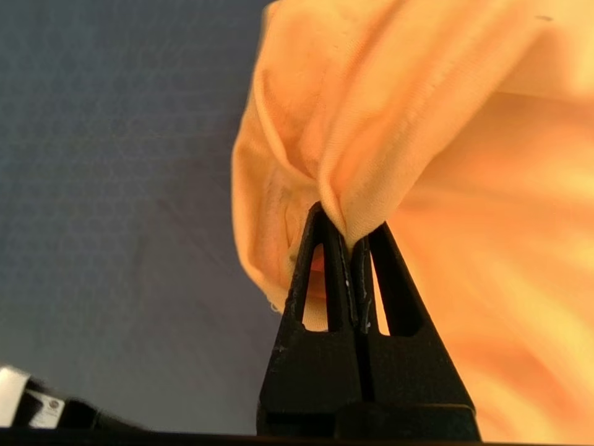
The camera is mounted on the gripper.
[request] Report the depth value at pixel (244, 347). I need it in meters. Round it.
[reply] 0.17
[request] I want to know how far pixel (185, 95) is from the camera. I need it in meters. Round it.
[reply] 0.16
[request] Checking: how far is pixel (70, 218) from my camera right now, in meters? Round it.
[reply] 0.17
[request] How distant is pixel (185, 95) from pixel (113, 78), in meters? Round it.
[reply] 0.03
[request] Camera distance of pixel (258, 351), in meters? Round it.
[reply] 0.17
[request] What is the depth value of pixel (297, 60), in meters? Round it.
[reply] 0.14
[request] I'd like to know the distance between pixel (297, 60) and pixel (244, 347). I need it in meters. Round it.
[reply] 0.12
